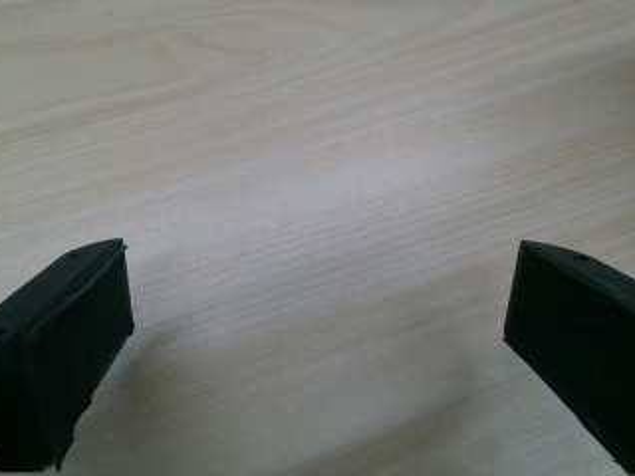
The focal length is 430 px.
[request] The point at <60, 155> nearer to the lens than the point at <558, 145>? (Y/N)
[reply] Y
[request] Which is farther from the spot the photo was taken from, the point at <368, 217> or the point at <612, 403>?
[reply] The point at <368, 217>.
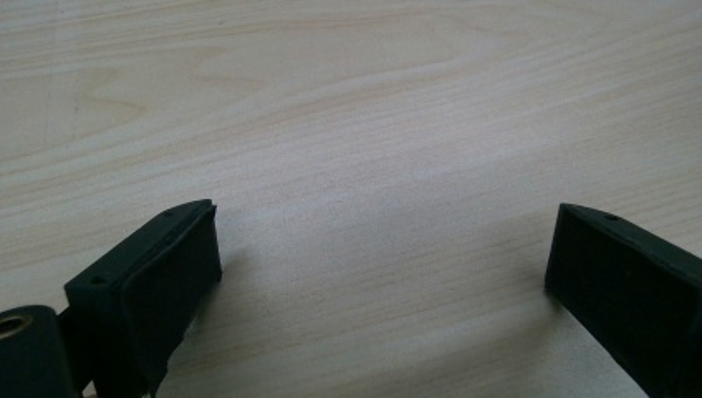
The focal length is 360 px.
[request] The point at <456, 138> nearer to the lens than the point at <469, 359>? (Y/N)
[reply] N
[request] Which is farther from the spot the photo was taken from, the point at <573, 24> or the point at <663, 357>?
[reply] The point at <573, 24>.
